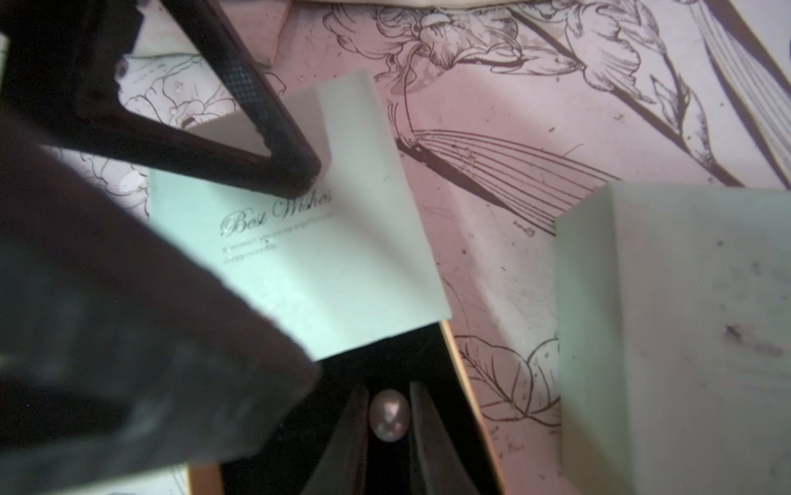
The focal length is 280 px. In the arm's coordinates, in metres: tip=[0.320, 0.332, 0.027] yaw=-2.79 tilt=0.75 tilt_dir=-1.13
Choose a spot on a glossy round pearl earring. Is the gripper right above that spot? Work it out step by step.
Glossy round pearl earring: pixel (388, 415)
Spot straight below the gripper: (390, 401)
Error right in the image: about 0.001 m
Error up in the image: about -0.001 m
Image right, in the arm's axes = (cos(yaw), sin(yaw)) = (cos(-2.79), sin(-2.79)) = (-0.939, -0.344)
Image up, in the arm's axes = (-sin(yaw), cos(yaw)) = (0.344, -0.939)
Move = error right * image right + error up * image up = 0.001 * (-0.939, -0.344) + (-0.001) * (0.344, -0.939) = (-0.001, 0.001) m
New position = tip + move = (0.320, 0.332) + (-0.001, 0.001) = (0.319, 0.333) m
Length of the move = sqrt((-0.001)^2 + 0.001^2) = 0.001 m
Lined up (within 0.02 m)? 0.001 < 0.02, so yes
